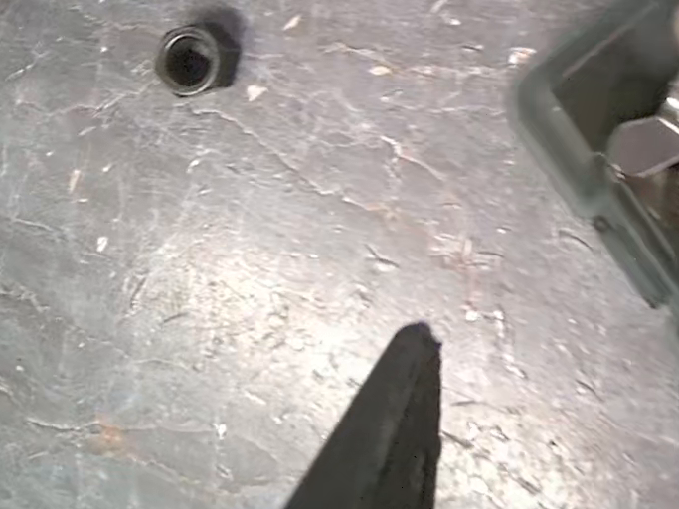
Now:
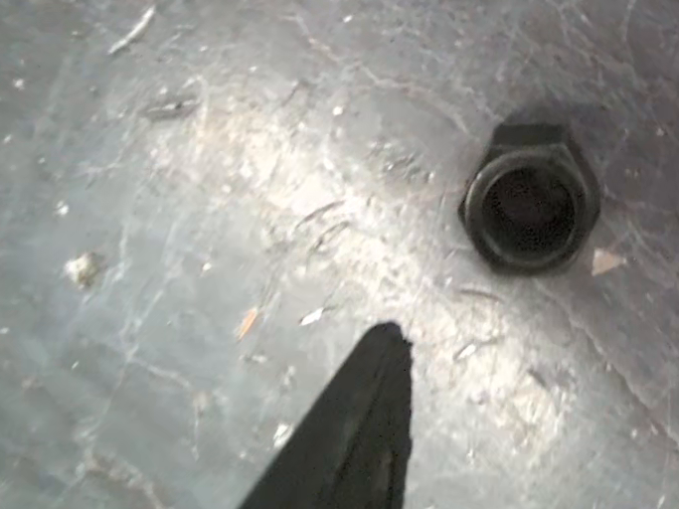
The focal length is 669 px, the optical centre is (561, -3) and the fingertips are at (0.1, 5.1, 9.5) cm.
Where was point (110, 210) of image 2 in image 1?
out of view
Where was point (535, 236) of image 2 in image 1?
[198, 76]
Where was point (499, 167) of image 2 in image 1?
[167, 48]
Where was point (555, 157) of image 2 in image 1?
[191, 34]
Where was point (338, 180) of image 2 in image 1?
[109, 86]
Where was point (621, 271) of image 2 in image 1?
[265, 95]
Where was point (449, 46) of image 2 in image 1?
out of view
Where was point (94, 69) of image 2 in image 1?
out of view
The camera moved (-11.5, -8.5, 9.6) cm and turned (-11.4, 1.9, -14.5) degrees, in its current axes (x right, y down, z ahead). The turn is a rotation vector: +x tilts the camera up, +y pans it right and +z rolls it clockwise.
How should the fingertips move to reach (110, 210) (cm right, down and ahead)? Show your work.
Same point in image 1: out of view, so can't triangulate
Depth by eye: about 12.0 cm
Right of the camera: about -8.1 cm
Down from the camera: about 3.6 cm
Offset = (right, down, depth) - fingertips = (-8.1, 3.6, 12.0) - (0.1, 5.1, 9.5) = (-8.2, -1.5, 2.5) cm
Would closing now pinch that exact spot? no
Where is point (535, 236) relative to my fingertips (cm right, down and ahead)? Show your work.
Same point in image 1: (198, 76)
Lens distortion: small
Corrected for the turn = (198, 76) rotated by (11.4, -1.9, 14.5) degrees = (174, -155)
Disparity in y = -155 - 236 = -391 px
Pixels from centre = -155 - (-3) = -152 px
Depth = (focal length * move down - pixels from centre * move ahead) / disparity = (669 * (-8.5) - (-152) * 9.6) / (-391) = (-5686.5 - (-1459.2)) / (-391) = -4227.3 / (-391) = 10.8 cm
Right of the camera: about -0.4 cm
Down from the camera: about 3.6 cm
Offset = (right, down, depth) - fingertips = (-0.4, 3.6, 10.8) - (0.1, 5.1, 9.5) = (-0.5, -1.5, 1.3) cm
Would closing now pinch that exact spot? no
